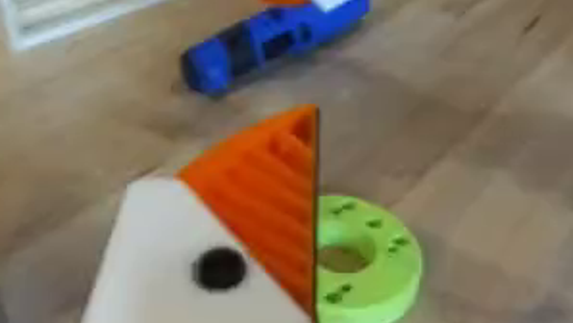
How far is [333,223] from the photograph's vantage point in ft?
1.329

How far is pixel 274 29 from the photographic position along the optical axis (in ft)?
1.799

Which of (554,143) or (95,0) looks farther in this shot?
(95,0)

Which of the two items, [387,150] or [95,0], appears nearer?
[387,150]

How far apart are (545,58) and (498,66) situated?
5.1cm

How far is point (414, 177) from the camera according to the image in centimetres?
47.5

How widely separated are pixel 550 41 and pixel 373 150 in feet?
0.847

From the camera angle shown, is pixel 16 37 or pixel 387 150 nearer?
pixel 387 150

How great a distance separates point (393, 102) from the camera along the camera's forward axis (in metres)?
0.547

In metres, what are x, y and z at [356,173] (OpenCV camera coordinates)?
(0.048, 0.008, 0.475)

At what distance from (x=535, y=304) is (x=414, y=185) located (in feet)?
0.364

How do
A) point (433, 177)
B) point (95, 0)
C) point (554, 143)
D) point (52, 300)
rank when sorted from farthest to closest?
point (95, 0), point (554, 143), point (433, 177), point (52, 300)

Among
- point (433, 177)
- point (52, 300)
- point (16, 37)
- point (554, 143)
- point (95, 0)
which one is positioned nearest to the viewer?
point (52, 300)

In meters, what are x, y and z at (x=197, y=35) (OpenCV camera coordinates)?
(-0.079, -0.111, 0.613)

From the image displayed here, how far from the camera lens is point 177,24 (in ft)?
2.057

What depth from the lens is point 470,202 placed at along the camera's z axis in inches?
18.04

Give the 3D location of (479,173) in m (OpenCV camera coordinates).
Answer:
(0.134, 0.008, 0.483)

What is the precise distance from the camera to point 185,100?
53.3 cm

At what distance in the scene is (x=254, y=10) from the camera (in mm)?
656

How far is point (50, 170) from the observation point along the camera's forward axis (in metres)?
0.460

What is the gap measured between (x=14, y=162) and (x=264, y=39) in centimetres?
20.2

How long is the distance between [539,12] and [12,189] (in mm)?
519

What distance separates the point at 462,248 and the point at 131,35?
0.342m
